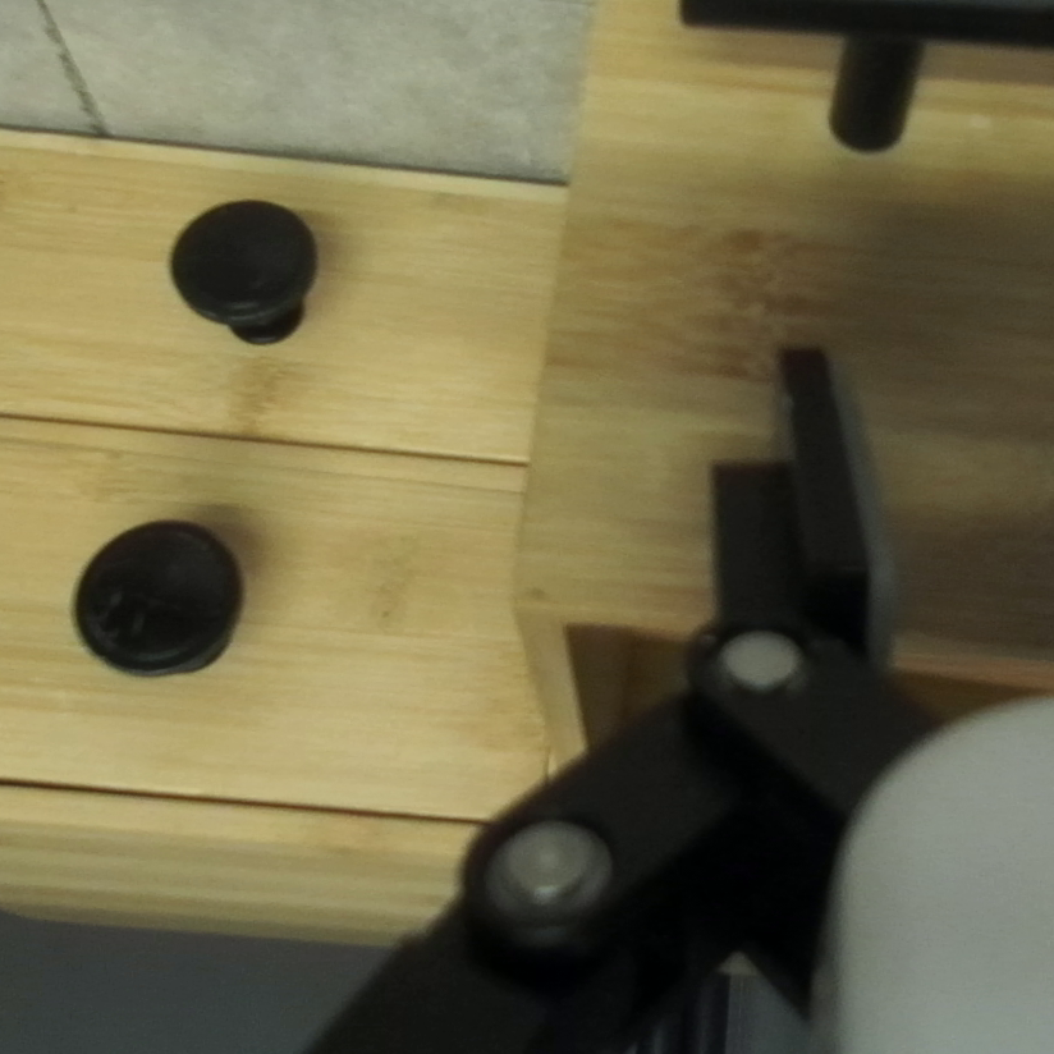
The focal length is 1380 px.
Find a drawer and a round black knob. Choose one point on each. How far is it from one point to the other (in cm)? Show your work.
Drawer: at (54, 331), depth ≈ 31.4 cm
Round black knob: at (242, 260), depth ≈ 30.3 cm
Difference in the image plane ≈ 4.9 cm
Depth difference = 31.4 − 30.3 = 1.1 cm
Total distance = √(difference in the image plane² + depth difference²) = √(4.9² + 1.1²) = 5.0 cm
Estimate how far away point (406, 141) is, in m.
0.340
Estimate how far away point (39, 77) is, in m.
0.325
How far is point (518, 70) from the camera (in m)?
0.313
